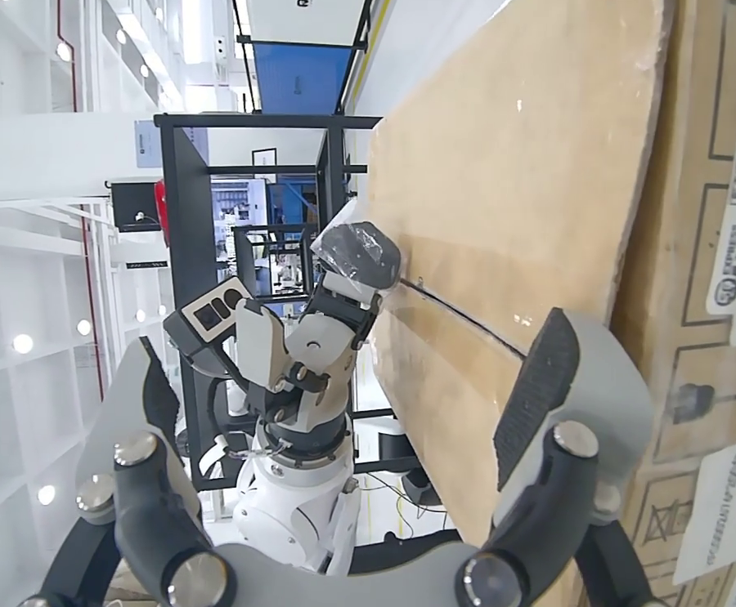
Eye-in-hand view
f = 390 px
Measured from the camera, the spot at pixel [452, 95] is 0.167 m away.
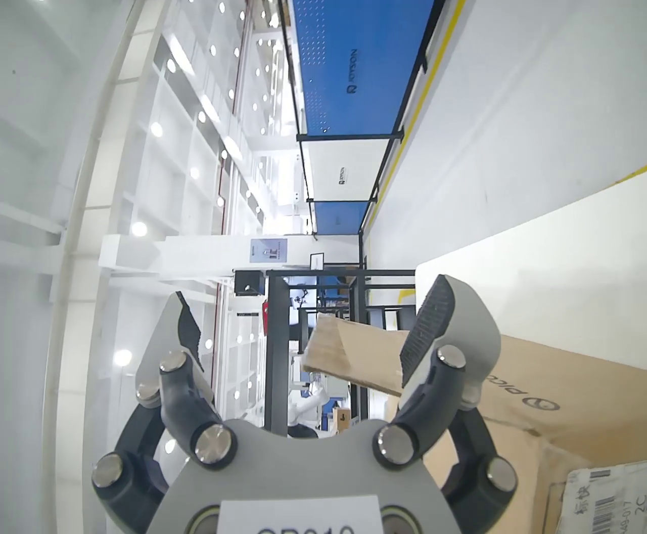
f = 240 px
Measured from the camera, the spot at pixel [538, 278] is 0.286 m away.
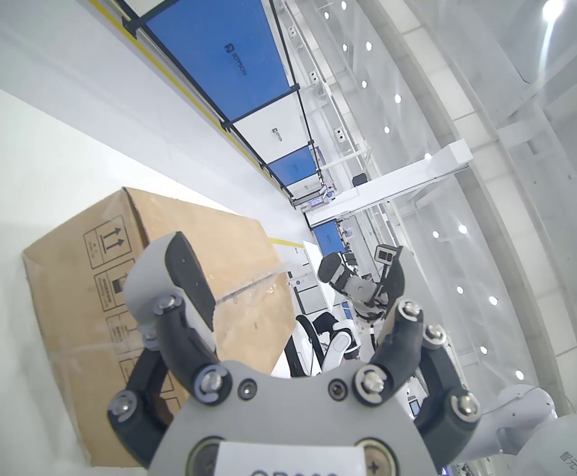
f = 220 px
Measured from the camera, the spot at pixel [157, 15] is 1.579 m away.
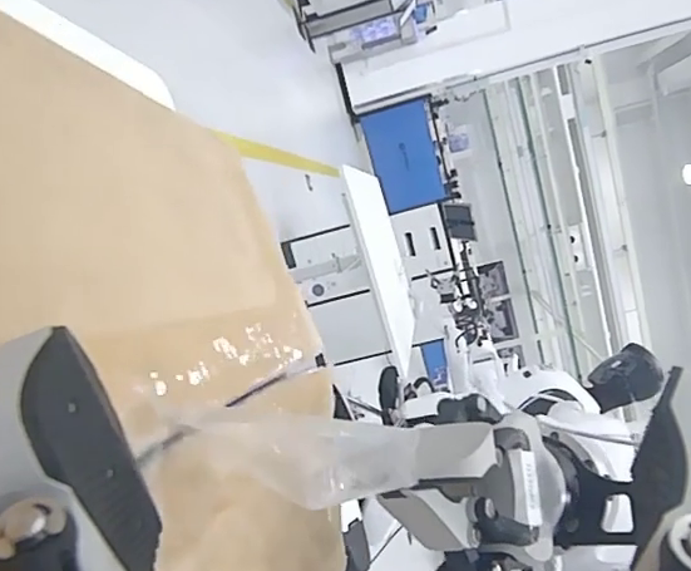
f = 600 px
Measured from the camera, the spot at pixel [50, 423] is 0.090 m away.
